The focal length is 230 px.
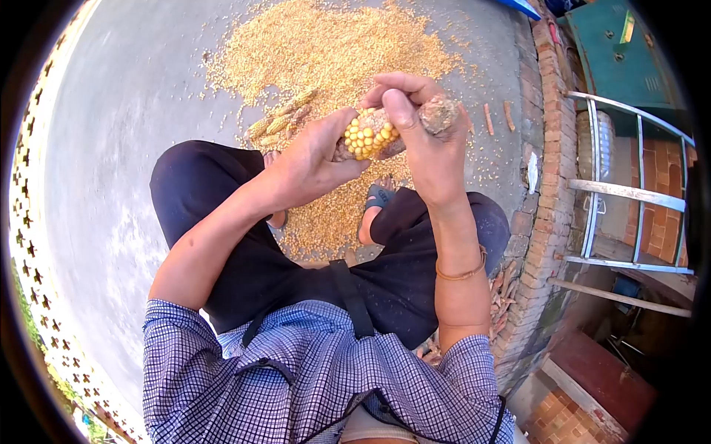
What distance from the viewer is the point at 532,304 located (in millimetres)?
843

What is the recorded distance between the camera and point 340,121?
19.5 centimetres

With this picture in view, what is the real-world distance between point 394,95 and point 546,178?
1088 mm

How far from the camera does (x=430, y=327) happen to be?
36.5 centimetres

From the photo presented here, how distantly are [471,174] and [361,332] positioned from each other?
71.6 cm

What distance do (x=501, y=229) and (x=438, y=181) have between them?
0.192 metres

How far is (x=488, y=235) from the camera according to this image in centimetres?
29.0

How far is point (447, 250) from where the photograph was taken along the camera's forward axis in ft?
0.807

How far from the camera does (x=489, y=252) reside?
293 mm

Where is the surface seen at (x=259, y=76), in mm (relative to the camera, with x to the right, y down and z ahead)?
(-320, -475, 599)

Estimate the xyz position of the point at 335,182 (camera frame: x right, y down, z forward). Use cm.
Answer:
(-1.9, -3.4, 20.9)

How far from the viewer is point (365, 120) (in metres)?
0.194

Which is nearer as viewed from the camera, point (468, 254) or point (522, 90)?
point (468, 254)

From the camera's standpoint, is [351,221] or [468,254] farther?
[351,221]

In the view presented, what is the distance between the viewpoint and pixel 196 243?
7.77 inches

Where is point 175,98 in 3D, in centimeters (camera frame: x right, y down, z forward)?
(-67.6, -45.2, 55.4)

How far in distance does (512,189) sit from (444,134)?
89.3cm

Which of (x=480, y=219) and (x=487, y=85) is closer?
(x=480, y=219)

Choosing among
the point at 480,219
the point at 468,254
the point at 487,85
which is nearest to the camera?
the point at 468,254

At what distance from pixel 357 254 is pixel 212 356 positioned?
1.976ft

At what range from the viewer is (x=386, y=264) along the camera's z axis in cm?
40.3

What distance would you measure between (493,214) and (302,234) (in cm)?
59.1

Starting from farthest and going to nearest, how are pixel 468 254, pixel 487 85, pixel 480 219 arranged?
pixel 487 85, pixel 480 219, pixel 468 254
